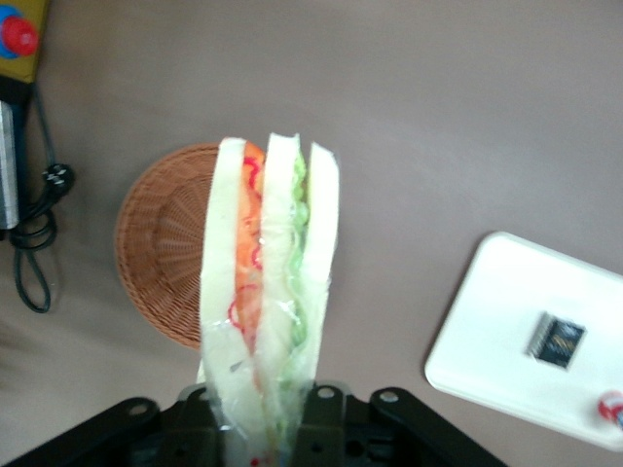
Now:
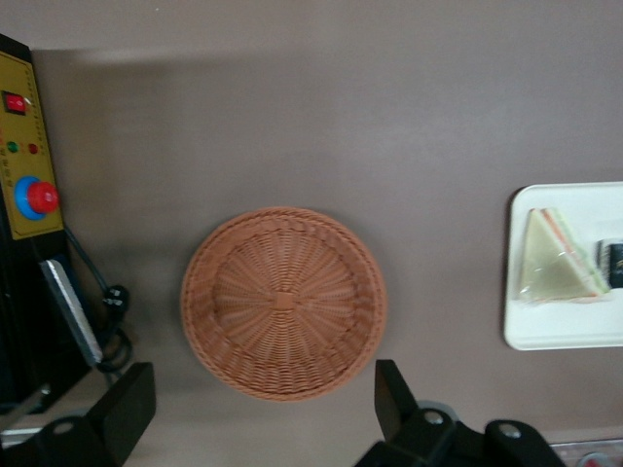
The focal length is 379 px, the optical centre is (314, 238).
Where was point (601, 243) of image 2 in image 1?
[546, 314]
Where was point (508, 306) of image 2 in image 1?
[437, 341]
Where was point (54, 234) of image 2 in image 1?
[19, 84]
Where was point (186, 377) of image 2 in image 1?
[99, 286]
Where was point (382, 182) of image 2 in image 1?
[368, 172]
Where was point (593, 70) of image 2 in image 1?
[603, 150]
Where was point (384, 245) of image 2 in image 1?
[346, 234]
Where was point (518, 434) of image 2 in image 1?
on the gripper
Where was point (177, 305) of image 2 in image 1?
[119, 210]
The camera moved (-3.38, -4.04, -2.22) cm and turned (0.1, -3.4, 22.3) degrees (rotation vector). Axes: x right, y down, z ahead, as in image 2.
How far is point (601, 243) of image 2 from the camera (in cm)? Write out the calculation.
In image 1: (546, 314)
Lens distortion: small
Corrected for the turn = (546, 314) rotated by (-0.1, 3.4, -22.3) degrees = (590, 216)
Shift in y = 216 - 243 = -27 px
Pixels from centre = 216 - 238 = -22 px
Depth = (focal length * move down - pixels from centre * move ahead) / shift = (379 * (-4.04) - (-22) * (-2.22)) / (-27) = (-1531.16 - 48.84) / (-27) = -1580 / (-27) = 58.5 cm
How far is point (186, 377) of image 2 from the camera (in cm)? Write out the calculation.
In image 1: (99, 286)
Lens distortion: small
Corrected for the turn = (99, 286) rotated by (-0.1, 3.4, -22.3) degrees = (160, 357)
Shift in x = 160 - 186 = -26 px
Pixels from centre = 160 - 314 = -154 px
Depth = (focal length * move right - pixels from centre * move ahead) / shift = (379 * (-3.38) - (-154) * (-2.22)) / (-26) = (-1281.02 - 341.88) / (-26) = -1622.9 / (-26) = 62.4 cm
